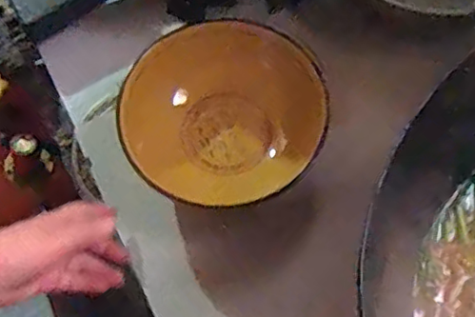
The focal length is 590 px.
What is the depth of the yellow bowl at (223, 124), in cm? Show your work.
Endpoints: (116, 113), (329, 113)
Real size ≈ 22.7 cm
Size in pixels = 329 - 116 = 213 px
Distance from the camera = focal length × real size / size in pixels = 590 × 22.7 / 213 = 62.9 cm
